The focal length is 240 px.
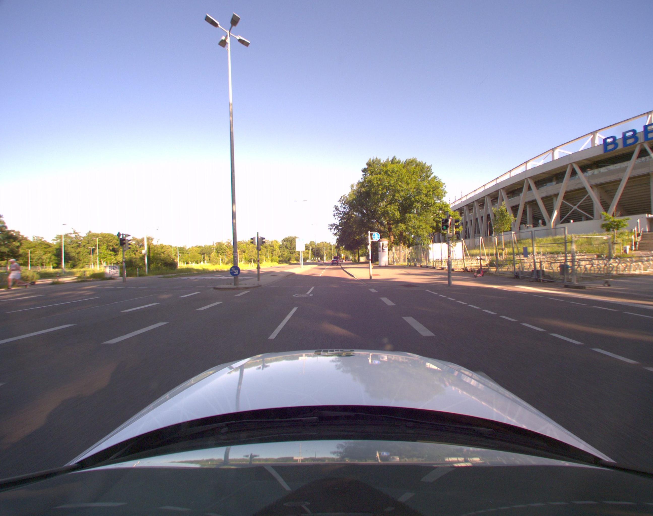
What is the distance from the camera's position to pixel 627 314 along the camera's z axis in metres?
5.51

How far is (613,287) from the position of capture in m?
10.1

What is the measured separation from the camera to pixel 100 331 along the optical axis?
543cm

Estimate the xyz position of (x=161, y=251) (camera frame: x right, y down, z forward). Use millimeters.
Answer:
(-25007, -786, 35978)

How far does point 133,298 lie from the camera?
10421 mm

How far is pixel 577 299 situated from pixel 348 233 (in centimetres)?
5967

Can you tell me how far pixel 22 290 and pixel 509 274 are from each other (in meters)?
31.1

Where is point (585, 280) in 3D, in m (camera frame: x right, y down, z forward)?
(13.02, 1.19, 12.48)

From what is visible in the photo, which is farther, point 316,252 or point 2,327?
point 316,252

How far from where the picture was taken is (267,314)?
22.5ft

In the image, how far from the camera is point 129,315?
23.3 feet

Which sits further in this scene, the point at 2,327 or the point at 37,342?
the point at 2,327

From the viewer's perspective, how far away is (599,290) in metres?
9.56

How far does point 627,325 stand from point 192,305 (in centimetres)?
1133

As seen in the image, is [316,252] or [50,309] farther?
[316,252]

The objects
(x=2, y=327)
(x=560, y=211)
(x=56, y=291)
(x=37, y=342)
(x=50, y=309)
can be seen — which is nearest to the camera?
(x=37, y=342)

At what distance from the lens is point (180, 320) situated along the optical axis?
20.7ft

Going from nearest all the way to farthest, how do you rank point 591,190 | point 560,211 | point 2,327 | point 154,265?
1. point 2,327
2. point 154,265
3. point 591,190
4. point 560,211

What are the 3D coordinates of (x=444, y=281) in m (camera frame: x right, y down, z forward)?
(6.23, 1.34, 13.38)

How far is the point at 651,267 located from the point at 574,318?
19.0 metres

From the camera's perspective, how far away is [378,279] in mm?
17780

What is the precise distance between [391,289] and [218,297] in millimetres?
7615

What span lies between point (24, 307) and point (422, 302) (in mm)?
13959
